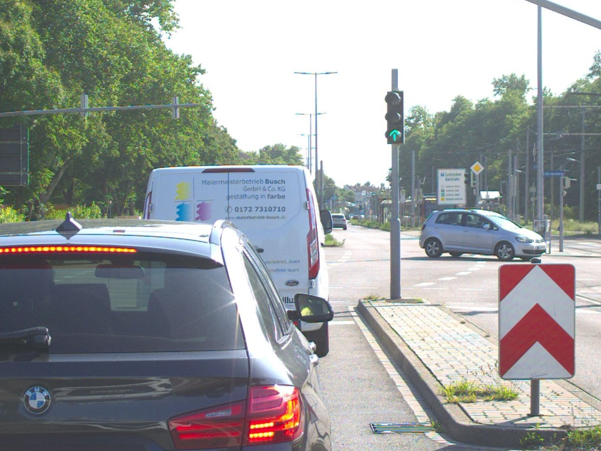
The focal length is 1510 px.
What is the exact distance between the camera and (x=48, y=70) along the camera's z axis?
59282 mm

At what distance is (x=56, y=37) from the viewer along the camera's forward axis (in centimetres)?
6590

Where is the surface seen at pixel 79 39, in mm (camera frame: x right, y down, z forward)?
(-9711, -8133, 66085)

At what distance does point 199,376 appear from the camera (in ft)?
15.1

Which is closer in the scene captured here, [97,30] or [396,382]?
[396,382]

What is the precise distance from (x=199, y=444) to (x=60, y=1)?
206ft

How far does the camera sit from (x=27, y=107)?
5933 centimetres

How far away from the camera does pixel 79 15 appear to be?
65565 millimetres

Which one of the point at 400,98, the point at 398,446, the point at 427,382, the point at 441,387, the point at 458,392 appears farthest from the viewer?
the point at 400,98

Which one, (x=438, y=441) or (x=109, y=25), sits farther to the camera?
(x=109, y=25)

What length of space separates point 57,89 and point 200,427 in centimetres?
5584

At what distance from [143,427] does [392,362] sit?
1056 cm

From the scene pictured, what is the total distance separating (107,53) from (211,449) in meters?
62.9

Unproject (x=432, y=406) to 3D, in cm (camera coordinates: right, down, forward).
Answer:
(101, 138, 1159)

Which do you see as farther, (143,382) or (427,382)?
(427,382)

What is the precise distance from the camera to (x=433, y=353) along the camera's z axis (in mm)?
14644

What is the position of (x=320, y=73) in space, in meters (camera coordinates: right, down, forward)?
(1.04, -7.85, 78.12)

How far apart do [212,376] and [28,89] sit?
55.9 m

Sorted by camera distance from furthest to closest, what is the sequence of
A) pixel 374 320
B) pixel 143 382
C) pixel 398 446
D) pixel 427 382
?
pixel 374 320 > pixel 427 382 > pixel 398 446 > pixel 143 382

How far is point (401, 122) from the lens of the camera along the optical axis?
23.0 metres

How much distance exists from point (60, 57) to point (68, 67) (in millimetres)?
1207

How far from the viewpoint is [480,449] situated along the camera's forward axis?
9.59 metres

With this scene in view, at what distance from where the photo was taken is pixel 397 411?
37.3ft
